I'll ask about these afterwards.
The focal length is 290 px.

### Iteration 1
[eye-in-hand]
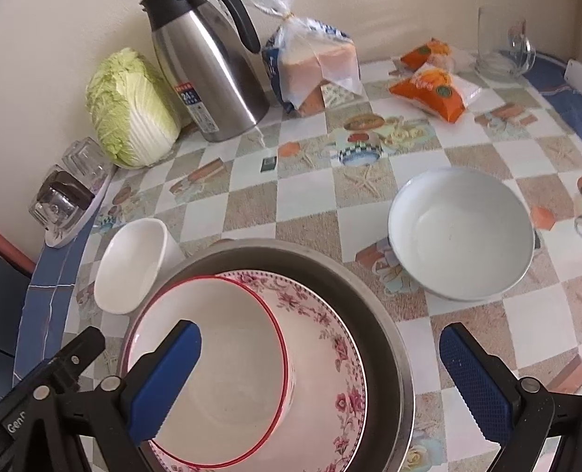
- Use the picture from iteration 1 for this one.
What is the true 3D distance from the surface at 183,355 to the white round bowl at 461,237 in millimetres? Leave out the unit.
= 220

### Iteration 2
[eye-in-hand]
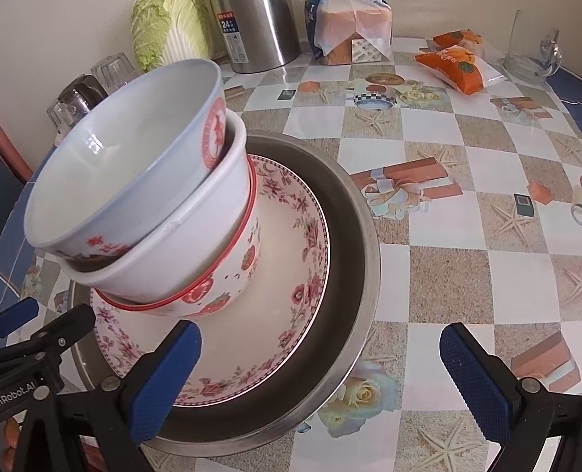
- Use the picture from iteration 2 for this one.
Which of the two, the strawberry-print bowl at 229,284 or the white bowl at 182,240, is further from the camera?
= strawberry-print bowl
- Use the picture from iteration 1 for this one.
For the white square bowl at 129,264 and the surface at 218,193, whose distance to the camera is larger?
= surface at 218,193
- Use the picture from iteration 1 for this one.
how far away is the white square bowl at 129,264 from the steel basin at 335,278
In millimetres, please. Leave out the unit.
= 264
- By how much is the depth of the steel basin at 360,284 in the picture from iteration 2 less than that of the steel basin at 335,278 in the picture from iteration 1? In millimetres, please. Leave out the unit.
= 42
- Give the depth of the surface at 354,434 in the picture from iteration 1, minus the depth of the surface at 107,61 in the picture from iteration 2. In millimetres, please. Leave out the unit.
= -342
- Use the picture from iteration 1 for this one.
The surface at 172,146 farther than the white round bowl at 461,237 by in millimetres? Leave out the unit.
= 284
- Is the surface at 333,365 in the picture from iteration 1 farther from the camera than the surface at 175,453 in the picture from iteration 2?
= Yes
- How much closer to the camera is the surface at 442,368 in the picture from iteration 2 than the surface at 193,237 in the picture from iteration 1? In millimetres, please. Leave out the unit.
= 182
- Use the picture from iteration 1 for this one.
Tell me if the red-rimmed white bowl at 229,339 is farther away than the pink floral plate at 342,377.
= Yes
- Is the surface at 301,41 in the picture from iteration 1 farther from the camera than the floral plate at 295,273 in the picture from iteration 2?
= Yes
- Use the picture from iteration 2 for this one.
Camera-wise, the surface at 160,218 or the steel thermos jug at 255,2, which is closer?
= surface at 160,218
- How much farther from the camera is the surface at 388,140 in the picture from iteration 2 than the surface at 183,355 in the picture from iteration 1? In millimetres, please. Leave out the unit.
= 176
